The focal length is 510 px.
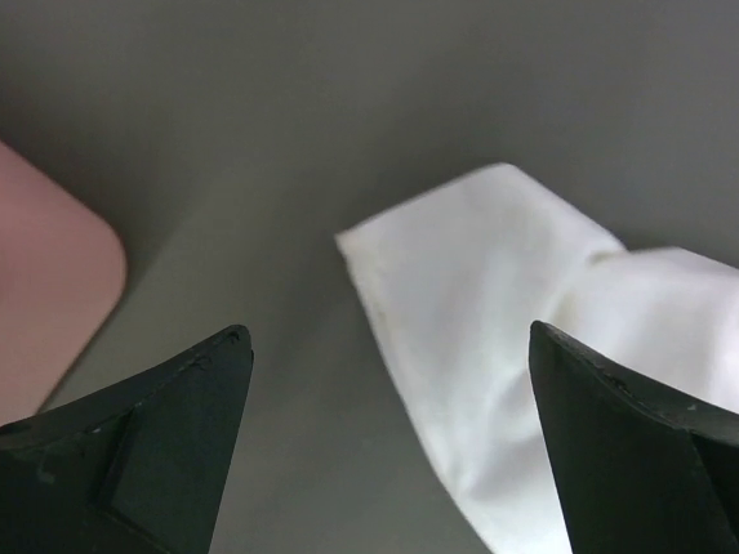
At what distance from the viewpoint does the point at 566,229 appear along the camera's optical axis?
0.189m

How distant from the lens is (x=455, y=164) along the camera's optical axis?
19.4 centimetres

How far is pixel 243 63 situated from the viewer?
0.649ft

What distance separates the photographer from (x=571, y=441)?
11.1cm

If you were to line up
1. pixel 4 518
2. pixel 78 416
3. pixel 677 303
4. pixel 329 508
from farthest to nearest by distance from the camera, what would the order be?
pixel 329 508, pixel 677 303, pixel 78 416, pixel 4 518

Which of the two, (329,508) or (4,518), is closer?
(4,518)

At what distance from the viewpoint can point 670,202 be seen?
0.190m

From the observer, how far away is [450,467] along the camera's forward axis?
0.639 feet

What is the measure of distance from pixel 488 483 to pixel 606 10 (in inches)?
7.47

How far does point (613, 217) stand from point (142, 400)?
0.174 m

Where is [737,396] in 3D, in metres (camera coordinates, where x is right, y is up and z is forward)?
(0.133, -0.043, 0.176)

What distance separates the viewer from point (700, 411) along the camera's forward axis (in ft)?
0.264

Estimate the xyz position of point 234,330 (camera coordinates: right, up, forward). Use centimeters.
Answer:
(-3.7, -1.5, 13.8)

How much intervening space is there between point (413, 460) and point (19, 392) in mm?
142

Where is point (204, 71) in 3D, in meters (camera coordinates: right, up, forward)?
(-0.065, 0.081, 0.199)

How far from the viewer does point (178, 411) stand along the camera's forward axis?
3.94 inches

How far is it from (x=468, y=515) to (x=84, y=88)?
22.7cm

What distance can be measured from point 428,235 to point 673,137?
103mm

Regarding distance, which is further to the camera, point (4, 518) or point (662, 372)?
point (662, 372)

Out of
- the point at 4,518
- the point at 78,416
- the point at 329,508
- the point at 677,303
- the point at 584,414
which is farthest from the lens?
the point at 329,508

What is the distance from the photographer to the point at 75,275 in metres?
0.163

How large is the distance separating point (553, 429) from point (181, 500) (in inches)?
3.42
